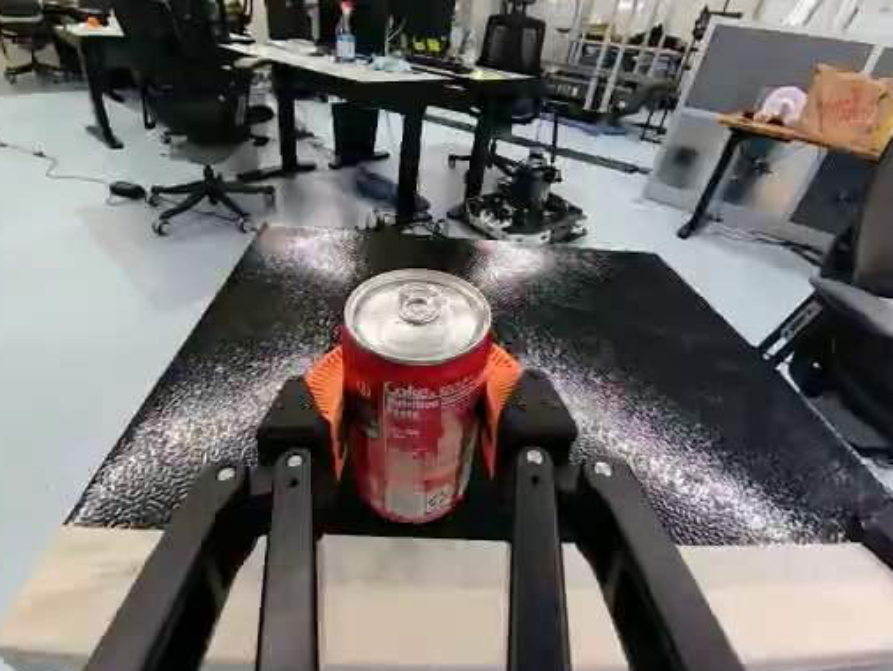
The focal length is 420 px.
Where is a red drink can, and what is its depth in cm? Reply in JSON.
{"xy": [408, 444], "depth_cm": 17.0}
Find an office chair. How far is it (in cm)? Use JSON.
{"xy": [195, 66], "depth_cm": 165.4}
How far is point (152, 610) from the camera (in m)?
0.087
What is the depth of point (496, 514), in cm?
21.9
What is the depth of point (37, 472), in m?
0.992
